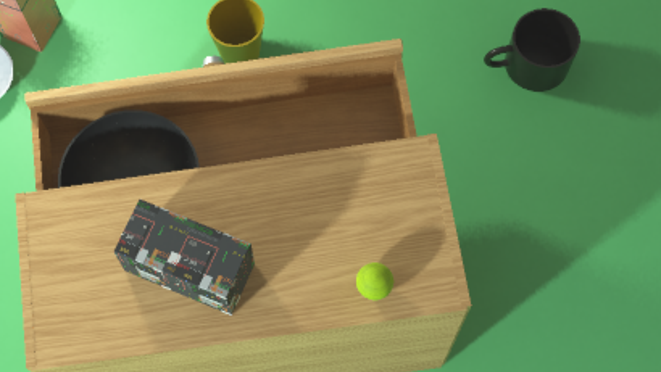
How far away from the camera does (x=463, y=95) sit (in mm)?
1718

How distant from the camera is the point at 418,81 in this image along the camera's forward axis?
1726 millimetres

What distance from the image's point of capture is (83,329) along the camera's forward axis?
1.281 m

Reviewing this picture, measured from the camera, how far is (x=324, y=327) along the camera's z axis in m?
1.284

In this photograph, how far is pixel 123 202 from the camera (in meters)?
1.331

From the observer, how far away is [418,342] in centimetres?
141.3

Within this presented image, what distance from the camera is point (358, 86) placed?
1475 mm

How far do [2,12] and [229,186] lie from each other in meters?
0.529

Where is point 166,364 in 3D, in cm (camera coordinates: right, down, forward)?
(-18.3, 20.1, 133.4)

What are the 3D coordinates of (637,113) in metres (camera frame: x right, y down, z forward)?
(0.427, -0.101, 1.709)

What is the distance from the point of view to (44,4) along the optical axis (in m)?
1.684

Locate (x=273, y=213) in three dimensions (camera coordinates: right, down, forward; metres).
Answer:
(-0.064, 0.030, 1.327)

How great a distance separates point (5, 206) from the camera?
165.9 centimetres
